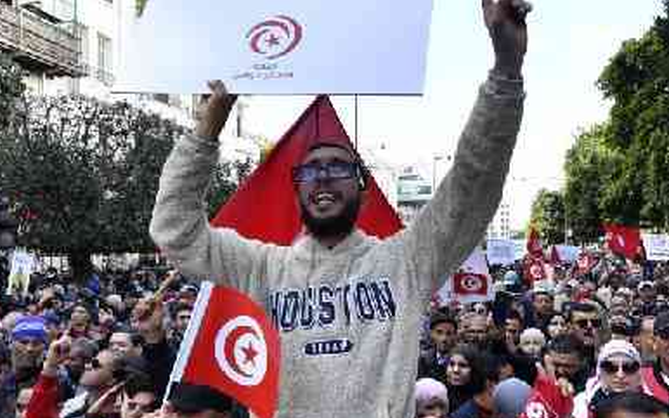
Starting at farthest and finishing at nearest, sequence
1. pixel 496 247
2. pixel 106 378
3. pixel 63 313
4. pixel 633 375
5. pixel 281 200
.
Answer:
pixel 496 247
pixel 63 313
pixel 106 378
pixel 633 375
pixel 281 200

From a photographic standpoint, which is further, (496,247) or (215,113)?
(496,247)

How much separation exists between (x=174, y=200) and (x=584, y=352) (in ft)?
16.1

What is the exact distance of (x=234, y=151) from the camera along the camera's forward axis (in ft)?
187

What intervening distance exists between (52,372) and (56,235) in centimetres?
2247

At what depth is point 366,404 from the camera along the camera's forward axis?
260 cm

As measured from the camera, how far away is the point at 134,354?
6330 millimetres

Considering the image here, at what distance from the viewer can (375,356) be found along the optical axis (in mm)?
2610

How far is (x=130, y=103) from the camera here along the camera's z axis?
30991mm

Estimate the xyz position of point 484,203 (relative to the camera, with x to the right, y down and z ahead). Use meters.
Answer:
(0.47, -0.02, 2.70)

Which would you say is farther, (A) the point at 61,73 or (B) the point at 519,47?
(A) the point at 61,73

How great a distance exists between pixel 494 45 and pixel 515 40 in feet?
0.21

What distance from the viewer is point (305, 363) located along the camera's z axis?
270 centimetres

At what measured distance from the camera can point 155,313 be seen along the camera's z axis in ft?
18.9

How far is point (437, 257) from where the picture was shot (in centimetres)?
275

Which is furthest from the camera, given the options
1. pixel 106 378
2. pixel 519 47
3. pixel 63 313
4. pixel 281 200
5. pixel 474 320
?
pixel 63 313

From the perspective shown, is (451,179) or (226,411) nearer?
(451,179)

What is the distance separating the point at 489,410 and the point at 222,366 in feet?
11.8

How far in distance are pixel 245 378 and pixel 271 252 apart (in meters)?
0.45

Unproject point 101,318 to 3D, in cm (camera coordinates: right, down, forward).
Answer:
(-332, 156, 1225)

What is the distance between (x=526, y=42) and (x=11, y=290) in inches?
570

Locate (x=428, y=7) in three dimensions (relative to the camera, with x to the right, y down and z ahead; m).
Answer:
(0.33, -0.71, 3.06)

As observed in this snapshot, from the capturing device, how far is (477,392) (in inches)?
255
